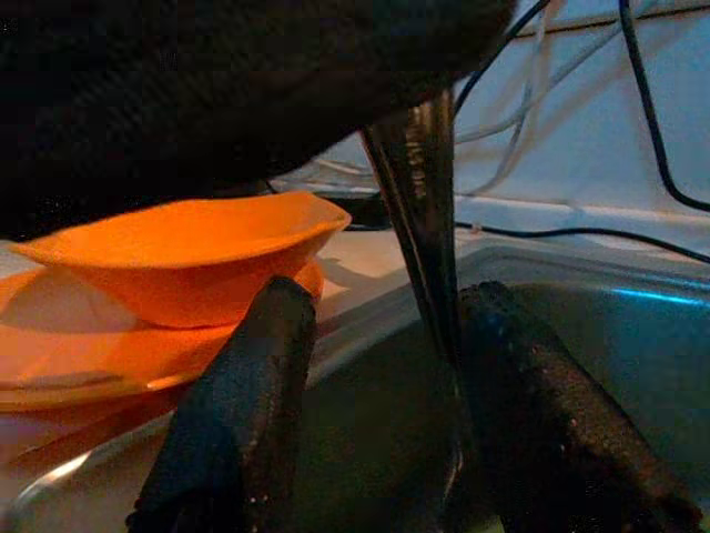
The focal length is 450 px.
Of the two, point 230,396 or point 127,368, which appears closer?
point 230,396

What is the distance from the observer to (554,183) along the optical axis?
1.466ft

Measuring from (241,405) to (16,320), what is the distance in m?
0.30

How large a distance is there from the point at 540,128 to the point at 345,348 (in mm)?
323

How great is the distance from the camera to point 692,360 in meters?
0.31

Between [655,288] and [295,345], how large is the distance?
343 mm

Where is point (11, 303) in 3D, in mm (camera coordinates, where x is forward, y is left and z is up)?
(296, 230, -27)

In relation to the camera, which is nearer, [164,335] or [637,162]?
[164,335]

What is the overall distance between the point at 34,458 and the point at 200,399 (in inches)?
6.18

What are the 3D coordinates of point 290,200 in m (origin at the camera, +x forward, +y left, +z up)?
(0.367, 0.053, 0.052)

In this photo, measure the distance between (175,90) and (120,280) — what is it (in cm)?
18.9

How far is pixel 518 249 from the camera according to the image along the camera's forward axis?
0.42m

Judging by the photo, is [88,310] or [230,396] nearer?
[230,396]

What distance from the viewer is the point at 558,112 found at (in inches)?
16.70

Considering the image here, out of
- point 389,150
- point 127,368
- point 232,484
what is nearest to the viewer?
point 232,484

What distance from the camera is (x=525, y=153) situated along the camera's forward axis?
45.7 centimetres

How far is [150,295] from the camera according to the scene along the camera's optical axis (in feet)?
0.73

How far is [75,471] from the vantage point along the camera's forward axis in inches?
6.37

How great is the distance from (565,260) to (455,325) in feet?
1.09

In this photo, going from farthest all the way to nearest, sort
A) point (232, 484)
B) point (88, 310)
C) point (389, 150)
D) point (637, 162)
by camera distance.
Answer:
1. point (637, 162)
2. point (88, 310)
3. point (389, 150)
4. point (232, 484)

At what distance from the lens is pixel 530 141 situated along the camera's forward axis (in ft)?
1.48

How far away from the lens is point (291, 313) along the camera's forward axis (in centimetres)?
8.8

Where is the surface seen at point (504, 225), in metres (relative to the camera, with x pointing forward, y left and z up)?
(0.474, -0.162, 0.040)
